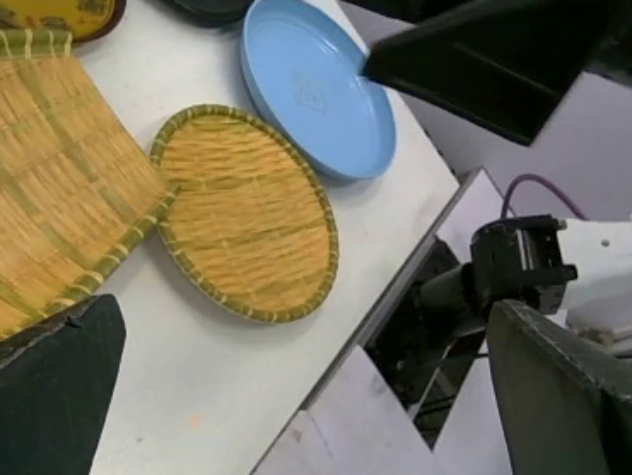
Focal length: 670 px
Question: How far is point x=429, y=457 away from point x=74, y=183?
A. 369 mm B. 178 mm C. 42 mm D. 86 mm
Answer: A.

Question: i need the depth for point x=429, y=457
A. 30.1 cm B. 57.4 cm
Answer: B.

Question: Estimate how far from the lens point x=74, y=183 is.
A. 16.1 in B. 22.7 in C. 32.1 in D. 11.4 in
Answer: A.

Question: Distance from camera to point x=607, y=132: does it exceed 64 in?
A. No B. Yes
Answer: A.

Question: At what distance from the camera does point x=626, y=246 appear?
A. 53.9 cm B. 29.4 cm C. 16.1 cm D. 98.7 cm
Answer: A.

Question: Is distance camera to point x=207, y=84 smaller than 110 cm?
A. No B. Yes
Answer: B.

